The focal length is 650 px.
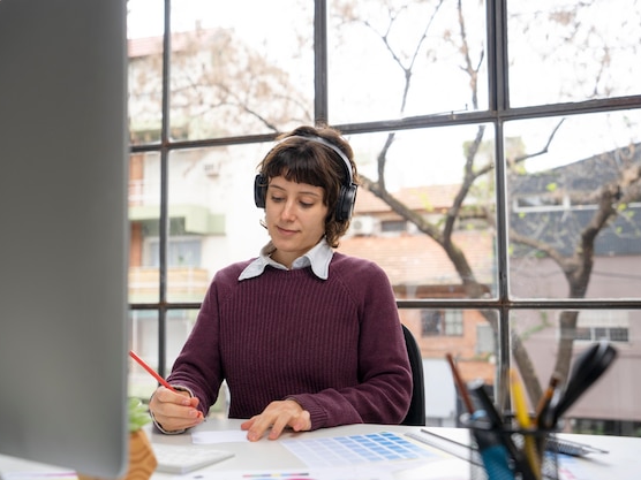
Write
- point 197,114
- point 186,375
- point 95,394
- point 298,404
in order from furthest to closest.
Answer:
point 197,114, point 186,375, point 298,404, point 95,394

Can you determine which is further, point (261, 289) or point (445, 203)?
point (445, 203)

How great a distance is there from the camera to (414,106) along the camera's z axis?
230cm

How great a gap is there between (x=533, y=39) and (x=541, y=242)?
2.24ft

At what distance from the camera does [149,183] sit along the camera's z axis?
2689 mm

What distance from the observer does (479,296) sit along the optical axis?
2199mm

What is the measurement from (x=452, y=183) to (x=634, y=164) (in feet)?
1.92

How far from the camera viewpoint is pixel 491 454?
2.02ft

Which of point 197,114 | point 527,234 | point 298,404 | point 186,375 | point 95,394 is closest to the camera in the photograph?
point 95,394

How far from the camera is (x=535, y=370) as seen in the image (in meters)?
2.21

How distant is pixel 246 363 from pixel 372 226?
1.02m

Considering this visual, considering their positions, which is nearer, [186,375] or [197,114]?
[186,375]

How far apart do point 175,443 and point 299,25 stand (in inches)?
73.1

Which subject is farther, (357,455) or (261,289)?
(261,289)

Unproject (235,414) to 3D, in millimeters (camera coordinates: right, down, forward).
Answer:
(-204, 423, 1557)

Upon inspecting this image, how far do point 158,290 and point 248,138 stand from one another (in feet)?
2.36

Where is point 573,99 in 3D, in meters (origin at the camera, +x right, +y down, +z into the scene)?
(0.82, -0.46, 2.09)

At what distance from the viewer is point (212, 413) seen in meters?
2.60

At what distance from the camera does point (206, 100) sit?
104 inches

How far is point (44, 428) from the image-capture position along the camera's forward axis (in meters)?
0.54

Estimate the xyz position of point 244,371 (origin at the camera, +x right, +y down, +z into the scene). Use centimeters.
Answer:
(-18, 31, 153)

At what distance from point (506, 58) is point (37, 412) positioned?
198 centimetres

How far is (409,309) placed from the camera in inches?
90.2
